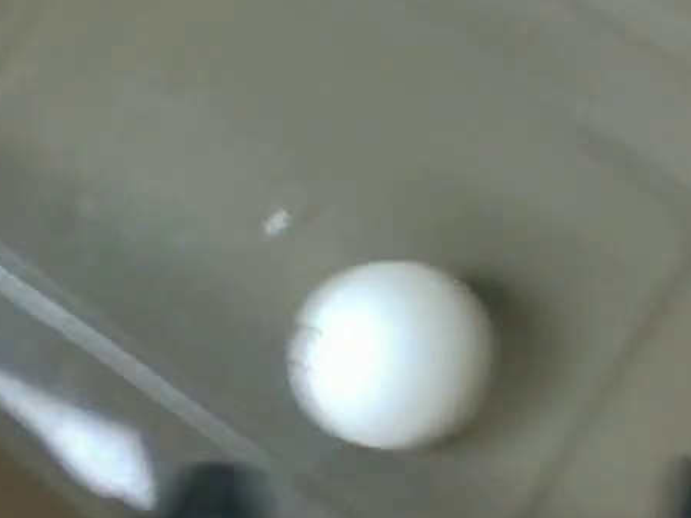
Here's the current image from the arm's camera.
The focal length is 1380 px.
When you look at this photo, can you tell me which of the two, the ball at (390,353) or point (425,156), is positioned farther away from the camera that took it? Point (425,156)
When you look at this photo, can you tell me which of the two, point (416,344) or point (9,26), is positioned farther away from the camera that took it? Point (9,26)
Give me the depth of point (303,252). 35.3 cm
